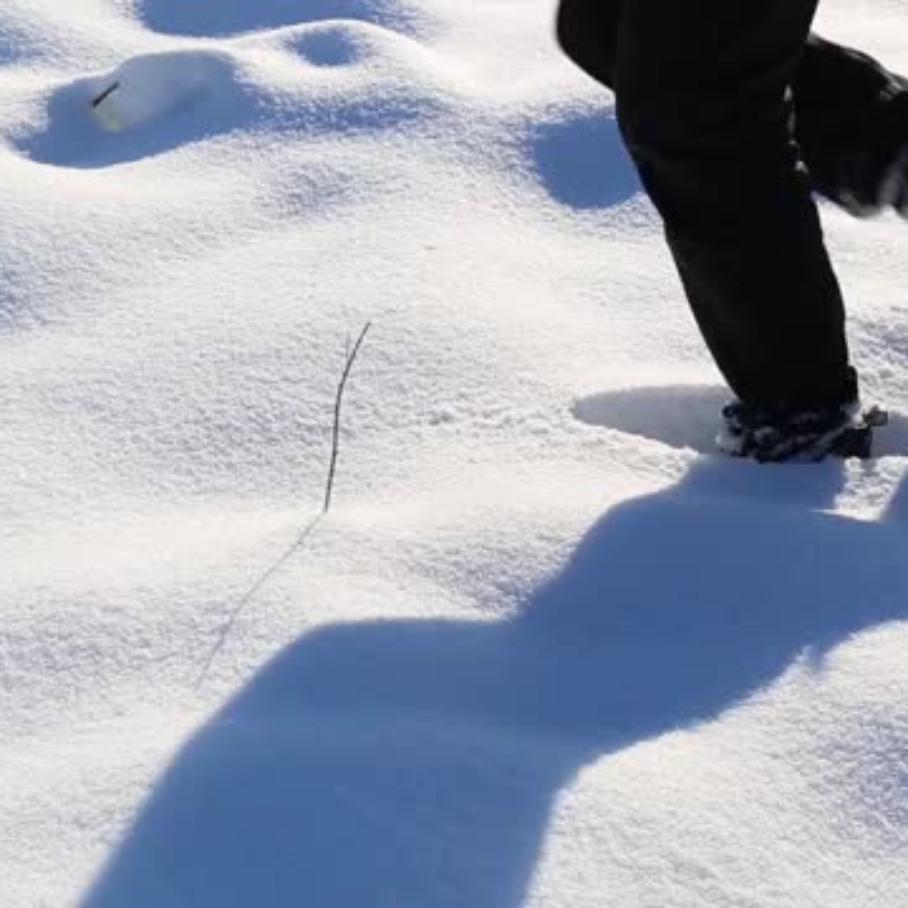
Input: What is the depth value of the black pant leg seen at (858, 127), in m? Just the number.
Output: 3.877
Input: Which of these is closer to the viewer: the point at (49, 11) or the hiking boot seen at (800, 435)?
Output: hiking boot seen at (800, 435)
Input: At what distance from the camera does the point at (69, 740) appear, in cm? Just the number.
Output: 338.3
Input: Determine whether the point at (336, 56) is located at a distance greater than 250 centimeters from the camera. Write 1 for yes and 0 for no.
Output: 1
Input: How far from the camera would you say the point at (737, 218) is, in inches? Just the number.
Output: 145.2
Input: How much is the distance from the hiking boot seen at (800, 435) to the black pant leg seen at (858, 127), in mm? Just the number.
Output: 398
